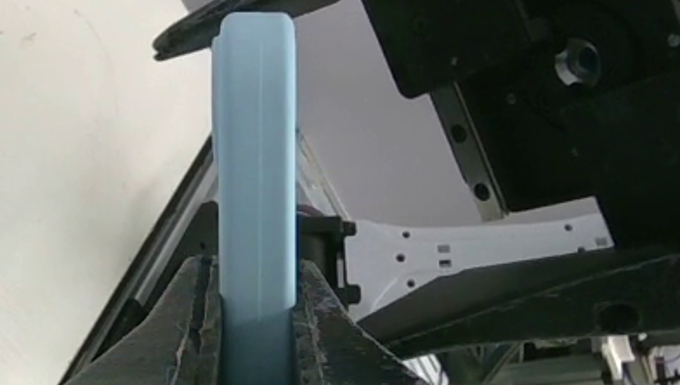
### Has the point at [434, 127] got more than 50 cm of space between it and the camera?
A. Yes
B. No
A. Yes

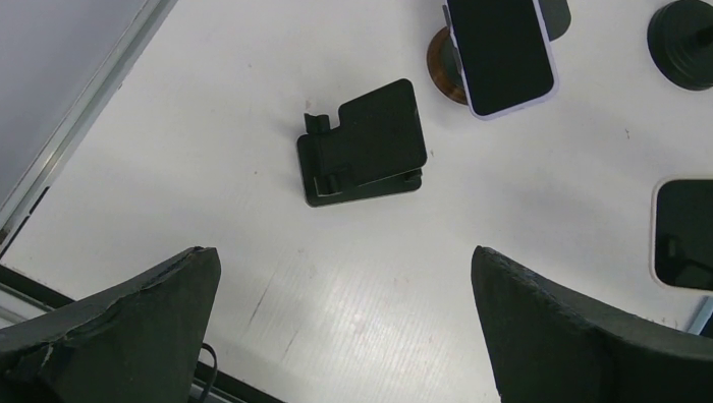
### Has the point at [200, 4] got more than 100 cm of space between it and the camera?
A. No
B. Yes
A. No

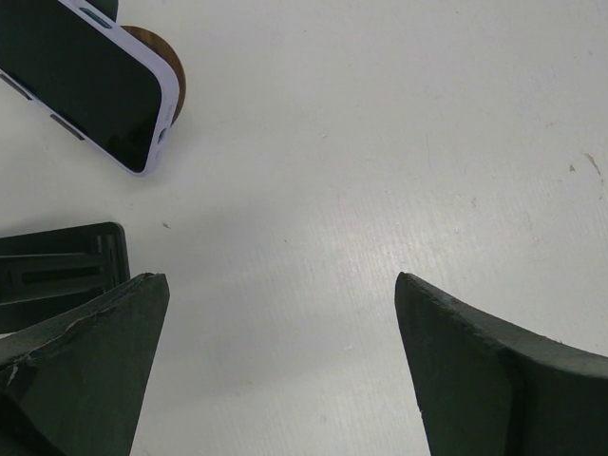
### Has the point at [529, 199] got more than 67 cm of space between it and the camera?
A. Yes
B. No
B. No

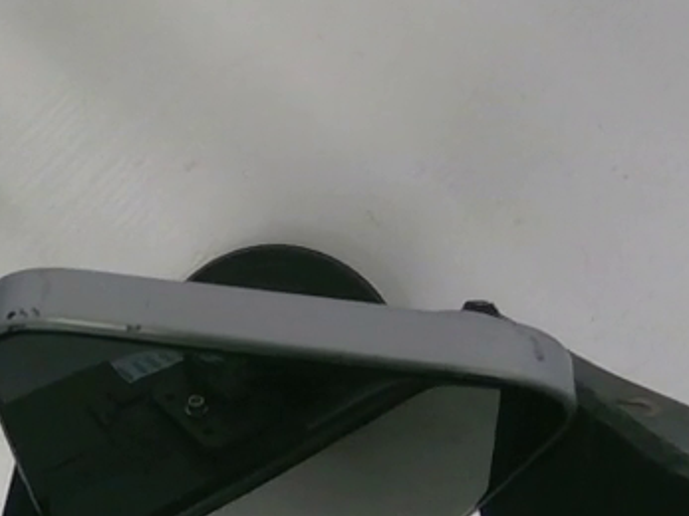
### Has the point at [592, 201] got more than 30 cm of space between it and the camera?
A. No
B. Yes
B. Yes

